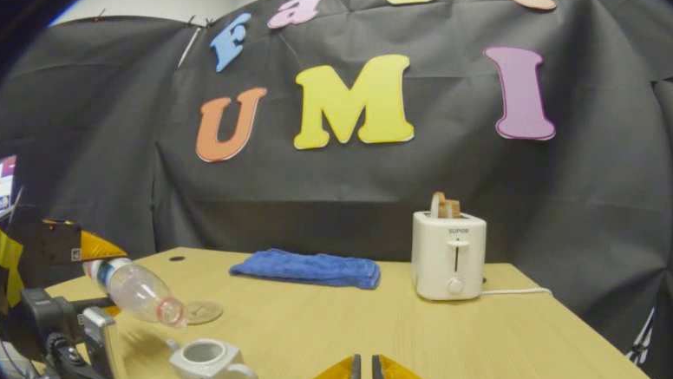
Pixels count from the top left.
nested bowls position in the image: Not in this picture
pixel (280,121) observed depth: 85.9 cm
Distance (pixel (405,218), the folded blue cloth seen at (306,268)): 28.6 cm
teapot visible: YES
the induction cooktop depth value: Not in the image
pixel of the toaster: (447,254)
